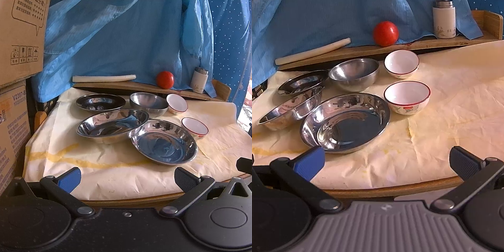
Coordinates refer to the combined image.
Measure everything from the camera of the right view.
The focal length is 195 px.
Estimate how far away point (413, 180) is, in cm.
23.7
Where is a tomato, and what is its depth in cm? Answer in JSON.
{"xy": [385, 36], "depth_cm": 49.2}
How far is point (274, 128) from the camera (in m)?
0.31
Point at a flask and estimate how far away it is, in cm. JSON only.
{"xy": [444, 19], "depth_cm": 48.9}
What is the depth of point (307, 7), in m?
0.48
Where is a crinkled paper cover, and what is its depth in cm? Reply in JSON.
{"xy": [477, 107], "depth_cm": 35.4}
